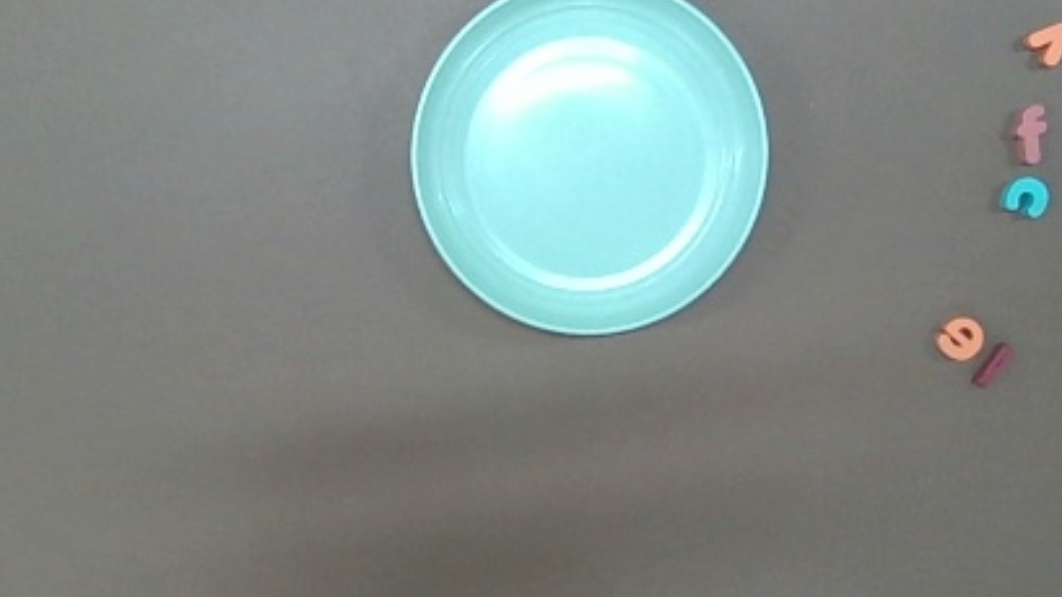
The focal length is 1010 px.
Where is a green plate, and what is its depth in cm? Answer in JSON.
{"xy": [588, 128], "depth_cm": 57.0}
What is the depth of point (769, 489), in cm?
61.2
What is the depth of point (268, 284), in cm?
58.8
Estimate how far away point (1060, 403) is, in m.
0.61
